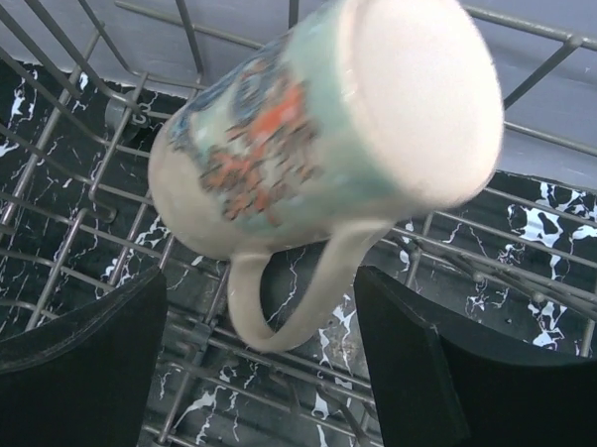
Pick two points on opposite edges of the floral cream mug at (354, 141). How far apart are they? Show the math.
Real size ~ 11.7 cm
Edge pixels: (202, 254), (486, 45)
Size in pixels = sqrt((486 - 202)**2 + (254 - 45)**2) = 353 px
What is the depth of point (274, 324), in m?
0.299
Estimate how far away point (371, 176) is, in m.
0.099
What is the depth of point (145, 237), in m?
0.314
